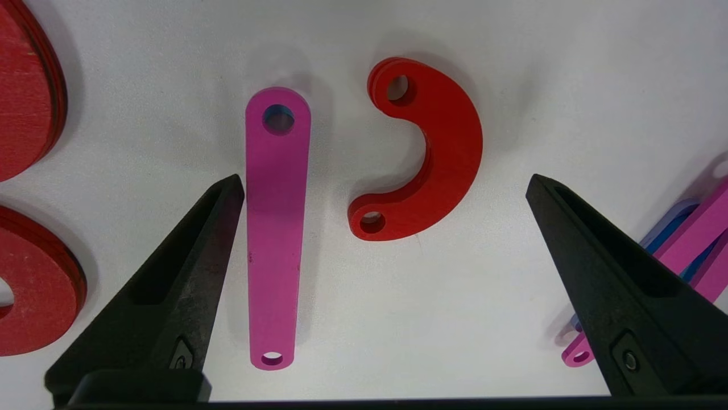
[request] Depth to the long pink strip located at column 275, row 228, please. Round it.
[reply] 13 centimetres
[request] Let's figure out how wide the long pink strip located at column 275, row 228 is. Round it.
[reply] 2 centimetres
